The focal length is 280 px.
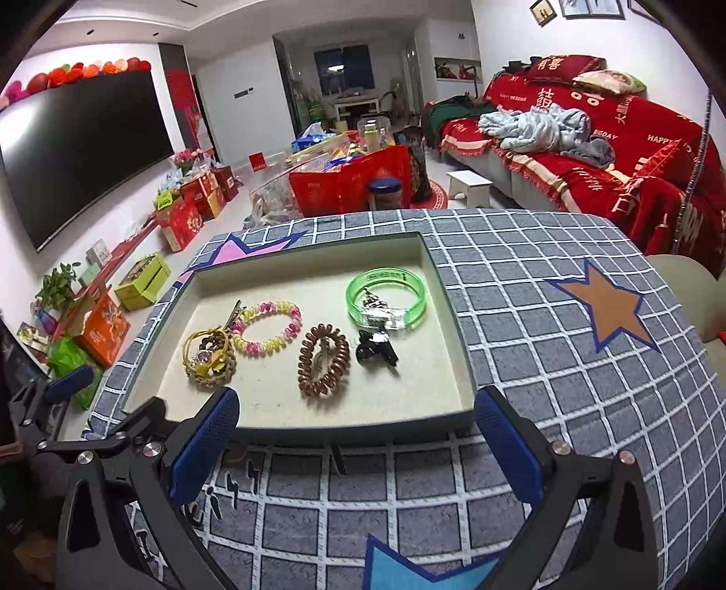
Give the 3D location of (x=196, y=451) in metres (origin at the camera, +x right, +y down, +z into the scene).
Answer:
(-0.050, 0.044, 0.069)

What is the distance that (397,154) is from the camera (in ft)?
2.283

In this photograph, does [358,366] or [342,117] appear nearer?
[358,366]

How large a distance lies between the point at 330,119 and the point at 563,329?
5.904 meters

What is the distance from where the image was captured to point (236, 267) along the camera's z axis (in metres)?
0.321

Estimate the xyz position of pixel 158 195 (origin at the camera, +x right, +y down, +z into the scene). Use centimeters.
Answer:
(-189.1, -110.6, 202.4)

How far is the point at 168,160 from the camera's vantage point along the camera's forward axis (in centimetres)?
215.3

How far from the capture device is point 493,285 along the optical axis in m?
0.267

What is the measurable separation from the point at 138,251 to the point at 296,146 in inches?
57.59

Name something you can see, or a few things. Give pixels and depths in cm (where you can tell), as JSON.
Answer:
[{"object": "shallow tray", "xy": [435, 325], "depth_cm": 24.0}, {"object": "green bangle", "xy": [386, 295]}, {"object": "checked cloth", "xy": [544, 317], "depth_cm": 22.4}, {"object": "small black clip", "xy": [376, 349], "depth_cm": 21.6}, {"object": "brown coil hair tie", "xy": [323, 358]}]

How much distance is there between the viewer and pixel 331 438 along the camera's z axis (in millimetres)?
164

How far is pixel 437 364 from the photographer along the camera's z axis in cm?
21.1

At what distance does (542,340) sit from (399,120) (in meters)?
5.632

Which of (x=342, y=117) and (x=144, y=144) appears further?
(x=342, y=117)

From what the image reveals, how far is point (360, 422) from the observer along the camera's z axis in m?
0.186

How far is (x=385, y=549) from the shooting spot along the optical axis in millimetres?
120

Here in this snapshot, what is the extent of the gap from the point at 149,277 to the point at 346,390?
5.918ft

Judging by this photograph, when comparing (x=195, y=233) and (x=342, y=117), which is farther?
(x=342, y=117)
